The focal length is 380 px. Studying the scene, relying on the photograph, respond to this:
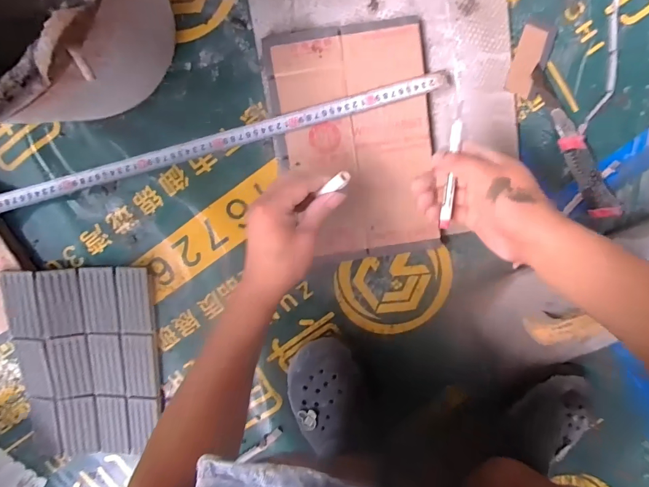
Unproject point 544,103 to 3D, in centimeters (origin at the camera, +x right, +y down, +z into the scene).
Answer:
(29.1, -18.5, 49.0)

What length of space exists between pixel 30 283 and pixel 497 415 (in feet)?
2.260

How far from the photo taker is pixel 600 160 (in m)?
0.506

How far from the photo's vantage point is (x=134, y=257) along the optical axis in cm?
56.1

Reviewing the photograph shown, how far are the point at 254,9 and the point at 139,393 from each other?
0.568m

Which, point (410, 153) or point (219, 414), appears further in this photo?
point (410, 153)

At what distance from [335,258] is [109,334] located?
13.54 inches

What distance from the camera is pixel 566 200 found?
519 mm

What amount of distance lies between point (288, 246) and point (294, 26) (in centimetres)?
30.0

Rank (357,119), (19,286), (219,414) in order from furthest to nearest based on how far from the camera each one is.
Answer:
(19,286) > (357,119) > (219,414)

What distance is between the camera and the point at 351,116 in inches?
18.87

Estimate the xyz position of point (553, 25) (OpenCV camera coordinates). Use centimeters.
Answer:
(29.5, -28.1, 47.4)

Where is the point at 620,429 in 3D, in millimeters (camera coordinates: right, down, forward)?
(468, 292, 603)

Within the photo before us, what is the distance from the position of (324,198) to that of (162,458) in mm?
279

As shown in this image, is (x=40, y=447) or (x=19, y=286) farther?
(x=40, y=447)

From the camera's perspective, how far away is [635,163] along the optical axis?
0.508 metres

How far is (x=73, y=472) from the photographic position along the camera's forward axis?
2.040 ft

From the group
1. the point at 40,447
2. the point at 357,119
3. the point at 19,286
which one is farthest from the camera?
the point at 40,447

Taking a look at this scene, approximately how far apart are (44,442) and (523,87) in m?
0.863

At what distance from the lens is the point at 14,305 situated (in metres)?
0.547

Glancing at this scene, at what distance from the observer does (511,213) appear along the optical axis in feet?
1.051

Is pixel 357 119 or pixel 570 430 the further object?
pixel 570 430

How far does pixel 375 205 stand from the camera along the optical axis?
1.652 feet
